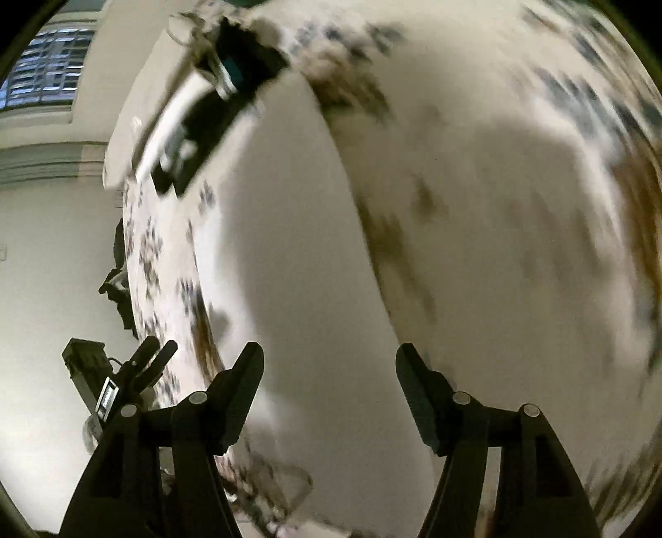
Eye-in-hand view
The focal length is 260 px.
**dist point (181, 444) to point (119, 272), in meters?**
1.814 meters or so.

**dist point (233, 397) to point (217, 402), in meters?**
0.007 meters or so.

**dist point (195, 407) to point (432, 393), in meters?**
0.076 meters or so.

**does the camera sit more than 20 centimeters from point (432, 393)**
No

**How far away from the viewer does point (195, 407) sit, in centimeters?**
6.2 centimeters.

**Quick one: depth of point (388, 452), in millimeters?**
I'd estimate 173 millimeters.

